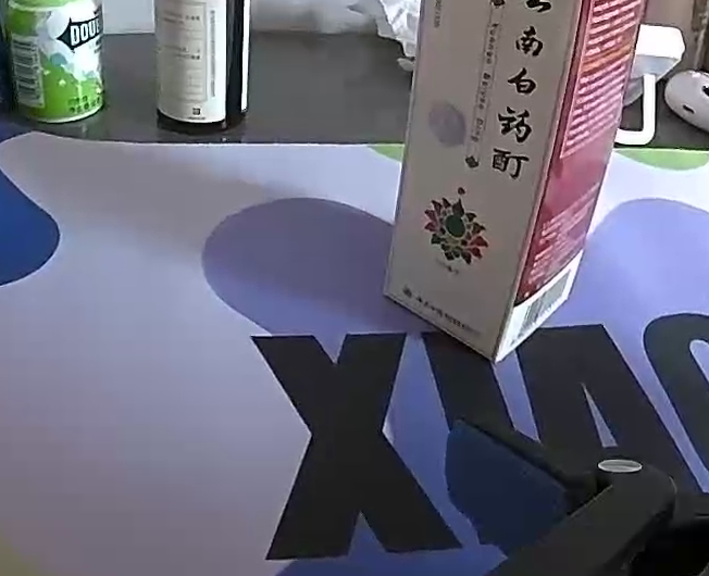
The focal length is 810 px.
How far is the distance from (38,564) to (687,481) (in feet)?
0.63

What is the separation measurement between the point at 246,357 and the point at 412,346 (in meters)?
0.06

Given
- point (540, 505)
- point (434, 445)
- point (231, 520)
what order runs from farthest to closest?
point (434, 445)
point (231, 520)
point (540, 505)

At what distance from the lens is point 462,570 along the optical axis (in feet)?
0.69

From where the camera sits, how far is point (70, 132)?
370mm

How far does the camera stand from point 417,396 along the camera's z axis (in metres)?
0.26

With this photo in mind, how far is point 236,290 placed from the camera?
289mm

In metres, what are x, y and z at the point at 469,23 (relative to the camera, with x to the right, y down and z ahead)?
(0.033, -0.072, 0.217)

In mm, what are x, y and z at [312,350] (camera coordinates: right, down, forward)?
(-14, 21, 270)

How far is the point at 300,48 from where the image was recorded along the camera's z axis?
1.551 ft

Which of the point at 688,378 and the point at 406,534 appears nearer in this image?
the point at 406,534

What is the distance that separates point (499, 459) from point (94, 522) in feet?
0.42

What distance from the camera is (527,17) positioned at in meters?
0.20

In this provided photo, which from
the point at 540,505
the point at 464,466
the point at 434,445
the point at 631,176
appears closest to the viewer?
the point at 540,505

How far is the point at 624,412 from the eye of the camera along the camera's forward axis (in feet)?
0.86

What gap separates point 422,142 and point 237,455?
0.11 meters

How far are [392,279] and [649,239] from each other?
0.13 meters

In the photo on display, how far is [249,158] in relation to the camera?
0.36 meters

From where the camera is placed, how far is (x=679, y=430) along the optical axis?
256mm

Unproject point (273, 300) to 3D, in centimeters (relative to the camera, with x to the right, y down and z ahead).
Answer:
(-2.8, 0.4, 28.7)

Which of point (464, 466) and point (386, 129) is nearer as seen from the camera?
point (464, 466)

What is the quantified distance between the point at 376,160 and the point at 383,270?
8.5 centimetres

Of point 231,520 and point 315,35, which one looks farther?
point 315,35
